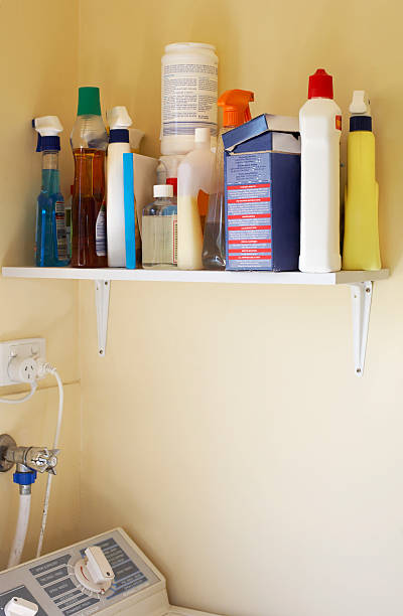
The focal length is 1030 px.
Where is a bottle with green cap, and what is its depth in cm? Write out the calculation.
Location: (89, 182)
Edges: (89, 88), (89, 267)
Size in the image = 267 - 88 = 179 px
True size ≈ 29.4 cm
Distance from the camera = focal length × true size / size in the image = 1030 × 29.4 / 179 = 169.2 cm
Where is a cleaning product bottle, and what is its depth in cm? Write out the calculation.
Location: (319, 177)
Edges: (319, 68), (319, 270)
Size in the image = 270 - 68 = 202 px
True size ≈ 27.6 cm
Distance from the camera = focal length × true size / size in the image = 1030 × 27.6 / 202 = 140.7 cm
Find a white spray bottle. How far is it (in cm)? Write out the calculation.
Location: (117, 183)
Edges: (115, 266), (117, 107)
Size in the image = √((117 - 115)² + (266 - 107)²) = 159 px
True size ≈ 25.5 cm
Distance from the camera = focal length × true size / size in the image = 1030 × 25.5 / 159 = 165.2 cm
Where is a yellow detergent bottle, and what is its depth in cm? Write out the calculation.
Location: (361, 192)
Edges: (361, 90), (361, 269)
Size in the image = 269 - 90 = 179 px
True size ≈ 26.3 cm
Distance from the camera = focal length × true size / size in the image = 1030 × 26.3 / 179 = 151.3 cm
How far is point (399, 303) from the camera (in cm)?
157.0
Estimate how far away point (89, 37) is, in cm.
184.8
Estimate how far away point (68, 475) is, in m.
1.883
